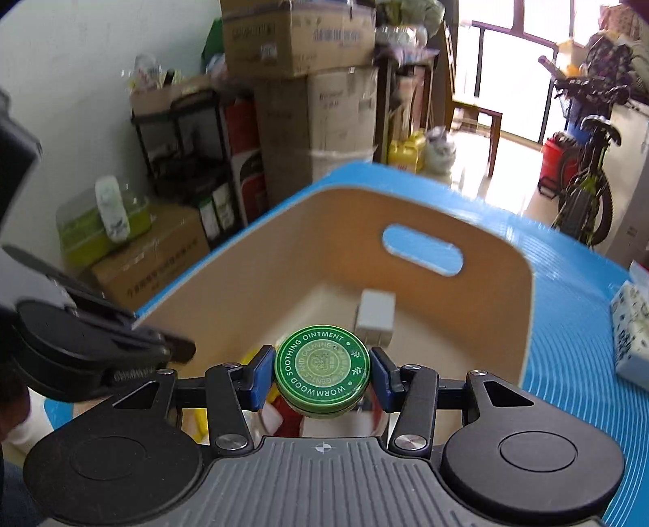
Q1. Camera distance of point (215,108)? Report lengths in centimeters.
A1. ~83.1 centimeters.

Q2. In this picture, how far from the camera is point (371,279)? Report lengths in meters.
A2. ~0.315 meters.

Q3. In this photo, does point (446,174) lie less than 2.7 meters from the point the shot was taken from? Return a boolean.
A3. True

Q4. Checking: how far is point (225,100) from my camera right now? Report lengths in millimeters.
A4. ~849 millimeters.

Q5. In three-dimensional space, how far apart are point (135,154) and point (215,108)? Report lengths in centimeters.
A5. ~40.7 centimeters.

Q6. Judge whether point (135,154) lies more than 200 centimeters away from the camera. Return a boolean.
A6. False

